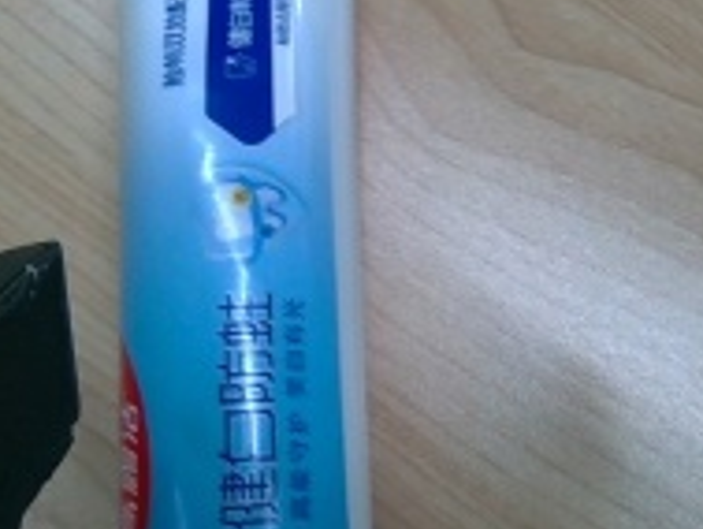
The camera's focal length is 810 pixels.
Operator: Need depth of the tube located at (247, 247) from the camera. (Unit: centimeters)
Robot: 12.1 centimeters
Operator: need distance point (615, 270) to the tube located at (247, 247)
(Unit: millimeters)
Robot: 72 millimeters
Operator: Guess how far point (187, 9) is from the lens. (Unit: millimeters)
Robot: 135 millimeters
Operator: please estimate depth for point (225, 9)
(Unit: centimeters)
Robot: 13.5 centimeters
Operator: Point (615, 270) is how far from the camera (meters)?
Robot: 0.151 meters
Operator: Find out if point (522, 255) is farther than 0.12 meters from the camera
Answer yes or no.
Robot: Yes
